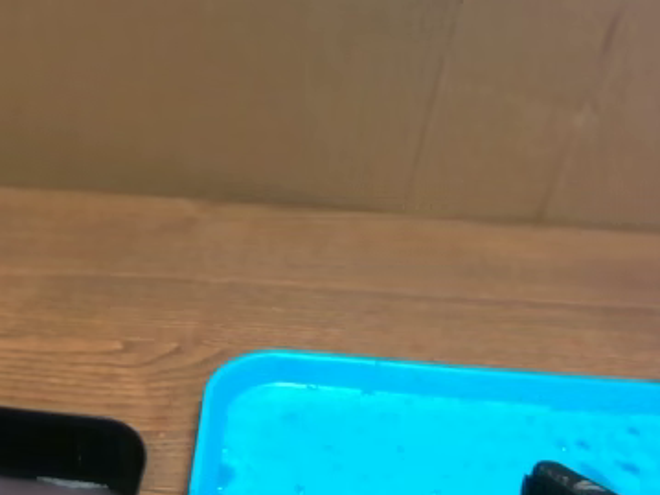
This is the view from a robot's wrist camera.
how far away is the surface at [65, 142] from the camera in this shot ~0.577 m
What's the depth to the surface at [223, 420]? ~0.327 m
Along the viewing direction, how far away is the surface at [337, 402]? ~0.361 m
